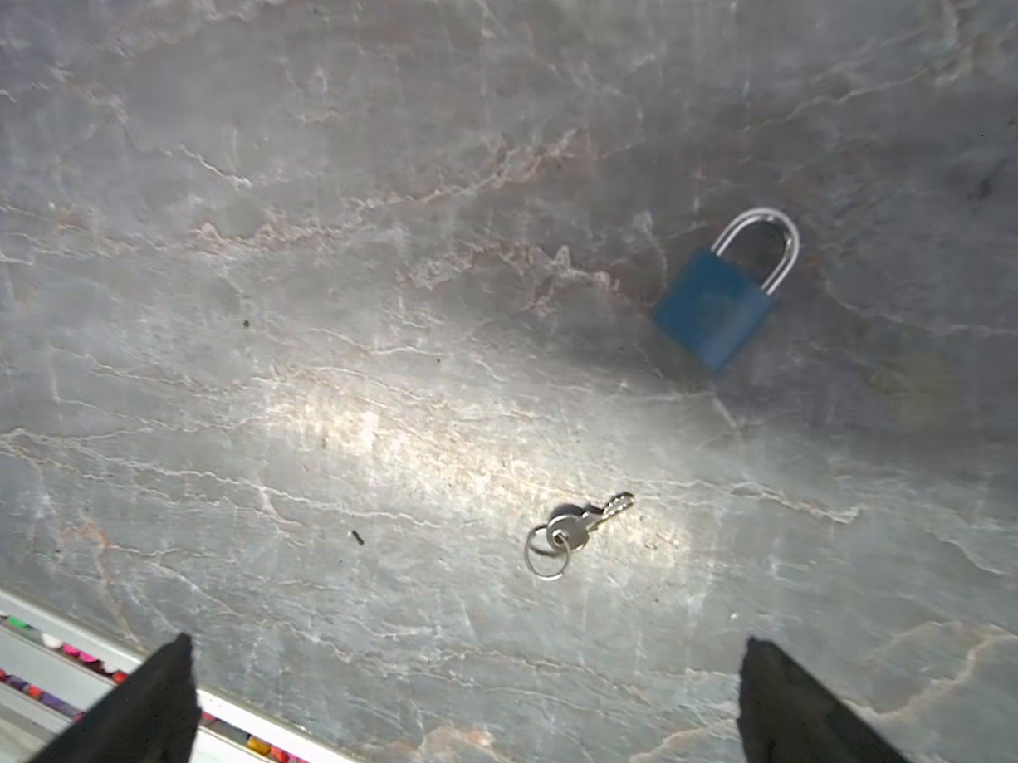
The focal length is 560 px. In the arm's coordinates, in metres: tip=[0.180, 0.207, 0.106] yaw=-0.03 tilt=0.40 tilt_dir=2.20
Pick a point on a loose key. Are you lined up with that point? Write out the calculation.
Loose key: at (575, 531)
Where the gripper would land: (532, 470)
Offset right in the picture ≈ 0.015 m
Offset up in the picture ≈ -0.019 m
Picture right, in the arm's axes = (cos(yaw), sin(yaw)) = (cos(-0.03), sin(-0.03)) = (1.000, -0.030)
Picture up, in the arm's axes = (-sin(yaw), cos(yaw)) = (0.030, 1.000)
Move = offset right · picture right + offset up · picture up = 0.015 · (1.000, -0.030) + (-0.019) · (0.030, 1.000) = (0.014, -0.019) m
Target = tip + move = (0.180, 0.207) + (0.014, -0.019) = (0.194, 0.188) m
Length of the move = √(0.014² + (-0.019)²) = 0.024 m
Lined up (within 0.02 m)? 0.024 ≥ 0.02, so no
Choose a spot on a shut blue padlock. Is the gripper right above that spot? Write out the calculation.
Shut blue padlock: at (717, 296)
Where the gripper would land: (532, 470)
Offset right in the picture ≈ 0.051 m
Offset up in the picture ≈ 0.056 m
Picture right, in the arm's axes = (cos(yaw), sin(yaw)) = (cos(-0.03), sin(-0.03)) = (1.000, -0.030)
Picture up, in the arm's axes = (-sin(yaw), cos(yaw)) = (0.030, 1.000)
Move = offset right · picture right + offset up · picture up = 0.051 · (1.000, -0.030) + 0.056 · (0.030, 1.000) = (0.053, 0.054) m
Target = tip + move = (0.180, 0.207) + (0.053, 0.054) = (0.233, 0.261) m
Length of the move = √(0.053² + 0.054²) = 0.076 m
Lined up (within 0.02 m)? 0.076 ≥ 0.02, so no
